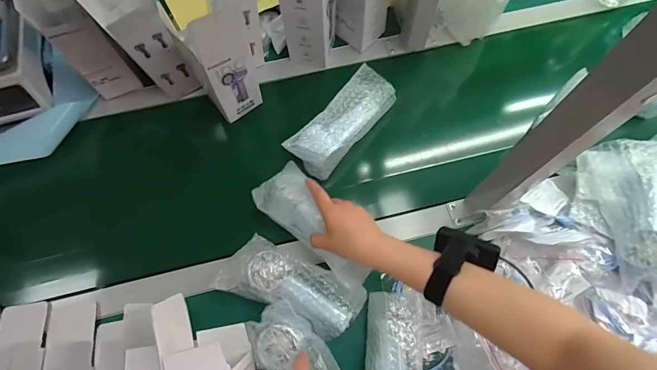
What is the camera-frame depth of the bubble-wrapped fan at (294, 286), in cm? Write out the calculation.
Edges: (229, 258), (352, 320)
Physical size across the view ≈ 18.9 cm
Size in pixels = √((352 − 229)² + (320 − 258)²) = 138 px
Focal length ≈ 360 px
Distance = focal length × physical size / size in pixels = 360 × 18.9 / 138 = 49.3 cm
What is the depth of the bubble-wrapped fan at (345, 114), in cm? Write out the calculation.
Edges: (304, 167), (390, 83)
Physical size across the view ≈ 19.8 cm
Size in pixels = √((390 − 304)² + (167 − 83)²) = 120 px
Distance = focal length × physical size / size in pixels = 360 × 19.8 / 120 = 59.4 cm
